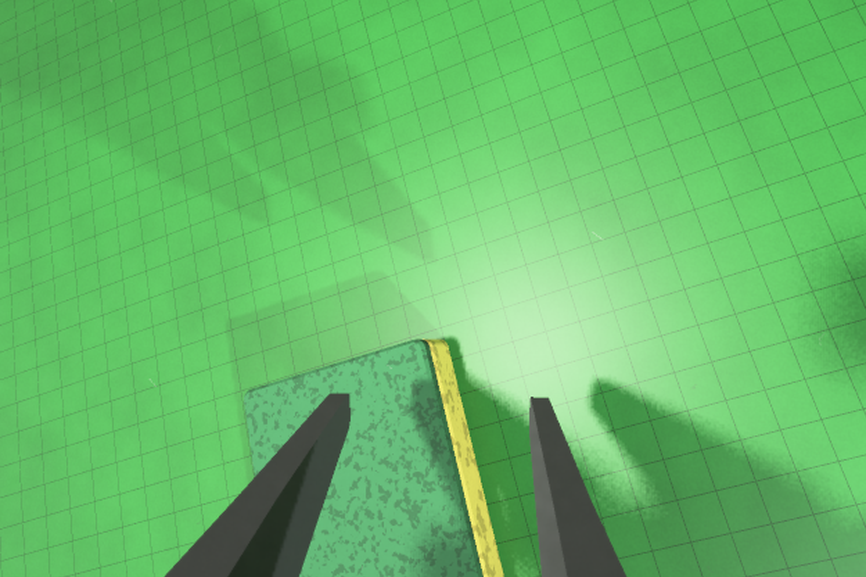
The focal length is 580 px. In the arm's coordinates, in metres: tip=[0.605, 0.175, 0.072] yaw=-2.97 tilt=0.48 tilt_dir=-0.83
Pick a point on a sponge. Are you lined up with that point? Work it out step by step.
Sponge: at (390, 476)
Going straight down, the gripper lands at: (495, 390)
Gap right in the image ≈ -0.025 m
Gap up in the image ≈ -0.024 m
Image right, in the arm's axes = (cos(yaw), sin(yaw)) = (cos(-2.97), sin(-2.97)) = (-0.985, -0.171)
Image up, in the arm's axes = (-sin(yaw), cos(yaw)) = (0.171, -0.985)
Move = gap right × image right + gap up × image up = -0.025 × (-0.985, -0.171) + (-0.024) × (0.171, -0.985) = (0.021, 0.028) m
Target = tip + move = (0.605, 0.175) + (0.021, 0.028) = (0.626, 0.203) m
Length of the move = √(0.021² + 0.028²) = 0.035 m
Lined up (within 0.02 m)? 0.035 ≥ 0.02, so no
